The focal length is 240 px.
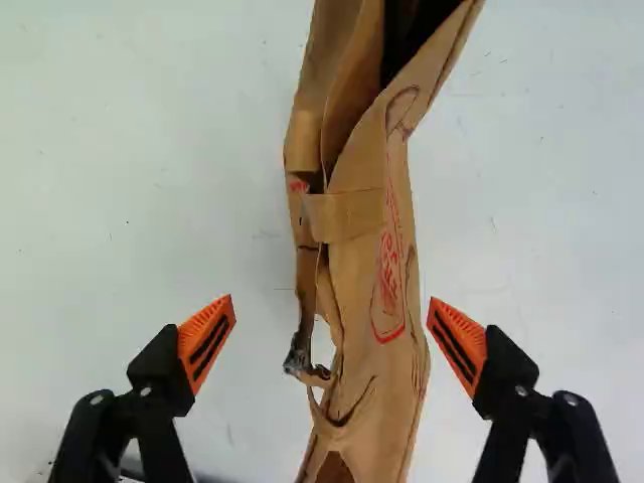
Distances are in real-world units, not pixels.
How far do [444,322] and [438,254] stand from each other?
297 mm

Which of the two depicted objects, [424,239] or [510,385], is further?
[424,239]

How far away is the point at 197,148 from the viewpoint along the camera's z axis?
354mm

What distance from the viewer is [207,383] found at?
0.45m

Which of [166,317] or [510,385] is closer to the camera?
[510,385]

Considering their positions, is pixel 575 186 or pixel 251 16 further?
pixel 575 186

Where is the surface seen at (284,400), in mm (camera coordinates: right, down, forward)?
(-92, 292, 467)

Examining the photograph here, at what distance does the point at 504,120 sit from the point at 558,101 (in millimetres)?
99

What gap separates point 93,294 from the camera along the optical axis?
39.2 cm

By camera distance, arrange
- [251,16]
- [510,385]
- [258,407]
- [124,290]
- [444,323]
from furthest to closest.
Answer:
[258,407] > [124,290] > [251,16] > [444,323] > [510,385]

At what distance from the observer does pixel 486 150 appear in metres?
0.39

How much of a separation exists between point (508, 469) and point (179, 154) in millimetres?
454

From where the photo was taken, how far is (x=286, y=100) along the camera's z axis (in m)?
0.35

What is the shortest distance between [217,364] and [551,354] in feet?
2.20

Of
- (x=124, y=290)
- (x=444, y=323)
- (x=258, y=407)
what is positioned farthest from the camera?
(x=258, y=407)

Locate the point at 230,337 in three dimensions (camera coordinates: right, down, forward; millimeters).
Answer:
(-180, 154, 430)

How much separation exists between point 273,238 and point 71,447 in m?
0.33

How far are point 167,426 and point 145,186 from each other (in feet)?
1.27

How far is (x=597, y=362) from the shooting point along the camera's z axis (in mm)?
498

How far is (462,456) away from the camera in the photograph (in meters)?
0.53

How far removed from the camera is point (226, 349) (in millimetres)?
435

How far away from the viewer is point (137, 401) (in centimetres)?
9.9

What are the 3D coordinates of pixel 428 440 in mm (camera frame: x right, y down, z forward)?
(211, 410, 515)
